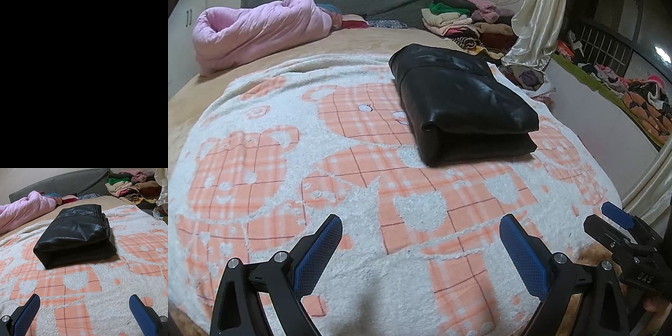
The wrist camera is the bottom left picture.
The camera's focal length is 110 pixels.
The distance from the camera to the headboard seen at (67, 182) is 1833 mm.
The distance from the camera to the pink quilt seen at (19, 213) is 999 mm.
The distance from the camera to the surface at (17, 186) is 1903 mm.
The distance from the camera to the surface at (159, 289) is 179 mm.
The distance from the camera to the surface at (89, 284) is 228 mm.
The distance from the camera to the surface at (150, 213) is 1375 mm.
